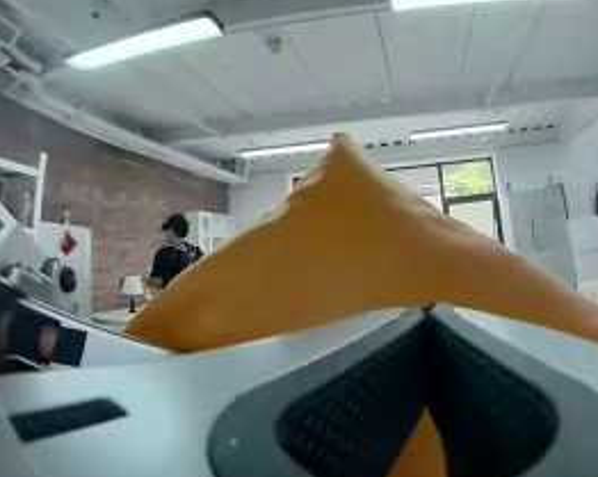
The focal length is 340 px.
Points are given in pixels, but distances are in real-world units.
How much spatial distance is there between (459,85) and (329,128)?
1.666 metres

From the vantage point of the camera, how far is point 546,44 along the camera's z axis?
2085 mm

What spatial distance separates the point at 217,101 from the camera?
370.8 cm

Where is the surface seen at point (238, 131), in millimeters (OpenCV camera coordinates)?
(-755, -1222, 4122)

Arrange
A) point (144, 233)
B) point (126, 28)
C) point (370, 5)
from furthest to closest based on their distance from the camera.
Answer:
point (144, 233) > point (126, 28) > point (370, 5)

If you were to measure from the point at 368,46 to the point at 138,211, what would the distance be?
343.2 centimetres

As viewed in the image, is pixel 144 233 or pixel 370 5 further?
pixel 144 233

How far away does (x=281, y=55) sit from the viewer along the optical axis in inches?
107.08

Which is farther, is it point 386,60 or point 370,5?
point 386,60

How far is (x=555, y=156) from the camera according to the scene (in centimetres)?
386.6

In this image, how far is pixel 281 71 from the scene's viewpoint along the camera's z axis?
2998 millimetres

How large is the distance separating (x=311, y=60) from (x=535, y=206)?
3.620 metres

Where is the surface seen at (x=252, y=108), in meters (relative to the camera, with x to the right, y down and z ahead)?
(-0.586, -1.425, 3.870)

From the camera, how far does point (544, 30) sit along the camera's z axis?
1905 mm

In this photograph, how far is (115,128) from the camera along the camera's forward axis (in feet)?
11.786

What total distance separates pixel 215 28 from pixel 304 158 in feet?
9.741

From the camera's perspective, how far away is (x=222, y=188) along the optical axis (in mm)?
5956

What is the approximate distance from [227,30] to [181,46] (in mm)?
864

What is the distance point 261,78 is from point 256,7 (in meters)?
1.216

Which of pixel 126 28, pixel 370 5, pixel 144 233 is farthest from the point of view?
pixel 144 233

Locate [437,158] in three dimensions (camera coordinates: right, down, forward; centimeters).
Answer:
(181.8, -104.0, 430.3)

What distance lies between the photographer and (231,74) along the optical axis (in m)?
3.089
